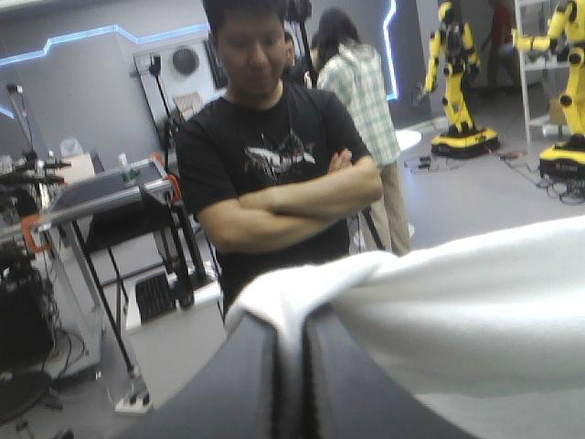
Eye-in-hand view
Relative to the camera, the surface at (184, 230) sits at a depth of 197.3 cm.
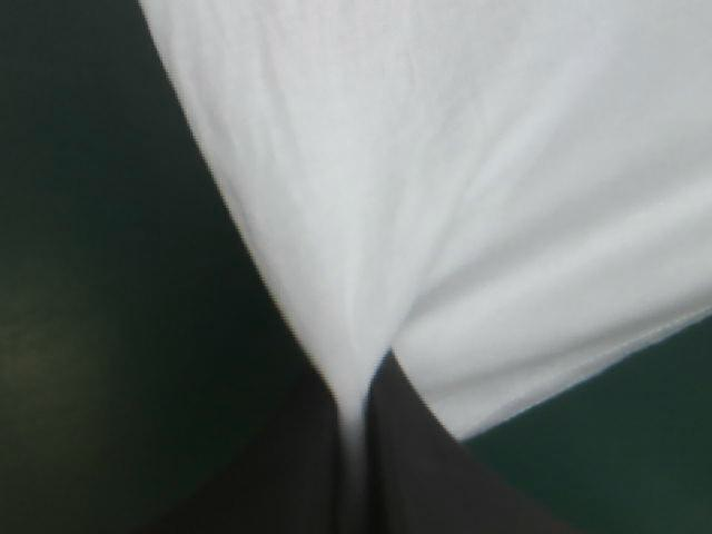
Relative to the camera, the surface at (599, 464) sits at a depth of 18.9 cm.
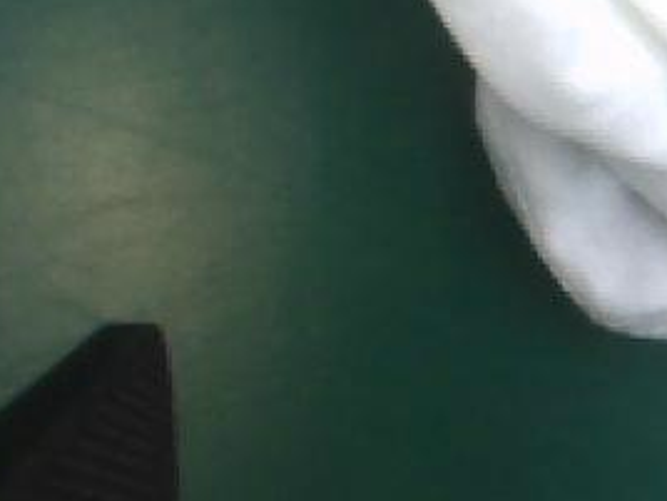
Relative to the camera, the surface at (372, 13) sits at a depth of 17.6 cm.
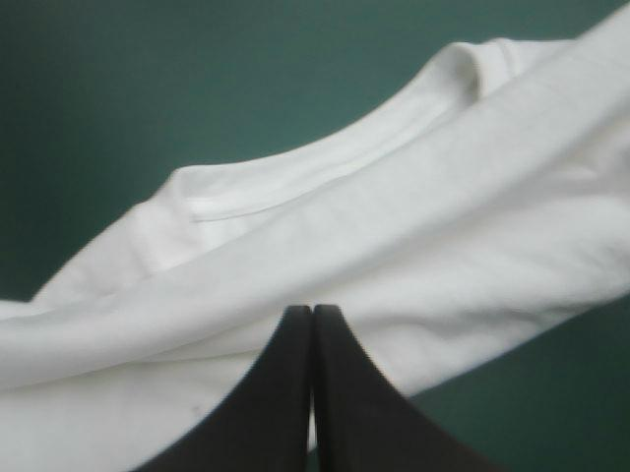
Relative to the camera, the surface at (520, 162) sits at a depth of 24.6 cm.
